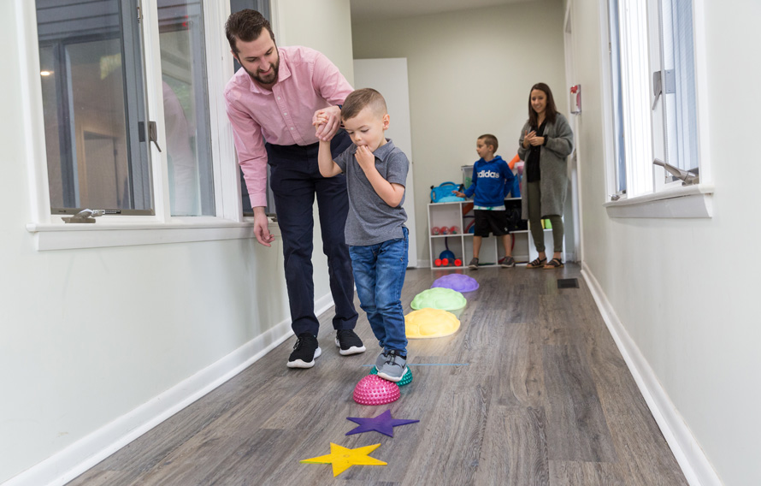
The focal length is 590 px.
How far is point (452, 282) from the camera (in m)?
4.035
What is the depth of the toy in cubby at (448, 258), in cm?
573.8
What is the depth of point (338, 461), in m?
1.377
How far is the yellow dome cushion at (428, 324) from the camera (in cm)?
269.3
